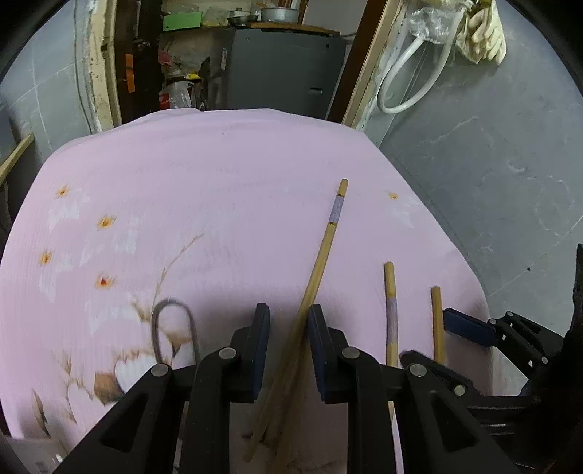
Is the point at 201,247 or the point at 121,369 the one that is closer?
the point at 121,369

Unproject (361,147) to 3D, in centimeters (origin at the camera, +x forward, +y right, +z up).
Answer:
(25.9, 9.5, 14.0)

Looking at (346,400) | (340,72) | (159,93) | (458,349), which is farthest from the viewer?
(159,93)

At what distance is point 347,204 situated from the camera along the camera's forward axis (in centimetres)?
19.0

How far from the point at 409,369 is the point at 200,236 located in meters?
0.137

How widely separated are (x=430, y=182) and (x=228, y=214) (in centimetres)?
61.5

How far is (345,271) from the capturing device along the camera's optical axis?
15.2 cm

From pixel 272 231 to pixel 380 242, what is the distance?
0.090 m

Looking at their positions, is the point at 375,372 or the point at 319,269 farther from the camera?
the point at 319,269

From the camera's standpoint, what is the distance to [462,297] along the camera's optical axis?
0.161 m

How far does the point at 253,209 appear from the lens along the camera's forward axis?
0.529 feet

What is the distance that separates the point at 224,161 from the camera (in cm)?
17.8

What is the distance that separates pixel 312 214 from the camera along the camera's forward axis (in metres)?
0.173

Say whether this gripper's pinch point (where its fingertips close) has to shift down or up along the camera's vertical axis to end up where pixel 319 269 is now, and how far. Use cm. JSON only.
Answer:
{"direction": "up", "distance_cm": 2.5}

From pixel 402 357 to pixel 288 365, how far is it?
77 mm

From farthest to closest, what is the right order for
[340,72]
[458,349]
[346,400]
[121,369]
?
[340,72], [458,349], [121,369], [346,400]

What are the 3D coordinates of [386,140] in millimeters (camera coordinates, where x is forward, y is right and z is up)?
(642, 333, 388)

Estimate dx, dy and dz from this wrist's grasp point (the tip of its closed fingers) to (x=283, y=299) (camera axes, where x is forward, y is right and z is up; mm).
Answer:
(1, -3, 8)

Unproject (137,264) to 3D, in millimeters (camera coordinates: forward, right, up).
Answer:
(119, -95, -6)

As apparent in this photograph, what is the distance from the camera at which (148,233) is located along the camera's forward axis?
0.130 m

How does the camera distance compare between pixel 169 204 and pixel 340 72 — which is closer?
pixel 169 204

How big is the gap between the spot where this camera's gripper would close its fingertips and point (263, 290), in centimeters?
2.0

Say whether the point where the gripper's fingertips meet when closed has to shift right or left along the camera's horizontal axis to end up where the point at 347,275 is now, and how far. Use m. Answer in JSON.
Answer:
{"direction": "right", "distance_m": 0.041}

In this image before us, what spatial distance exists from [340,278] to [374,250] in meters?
0.043

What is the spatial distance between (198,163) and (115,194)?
7.7cm

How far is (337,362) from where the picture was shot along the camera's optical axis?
0.074 meters

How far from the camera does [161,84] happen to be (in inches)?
35.70
